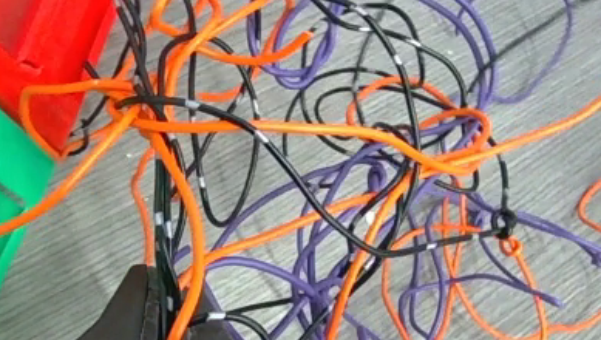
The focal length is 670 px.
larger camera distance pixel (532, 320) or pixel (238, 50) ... pixel (532, 320)
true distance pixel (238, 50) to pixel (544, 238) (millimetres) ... 157
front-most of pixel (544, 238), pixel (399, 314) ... pixel (399, 314)
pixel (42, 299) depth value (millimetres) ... 198
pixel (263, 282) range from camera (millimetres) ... 232
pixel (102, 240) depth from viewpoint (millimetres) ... 210
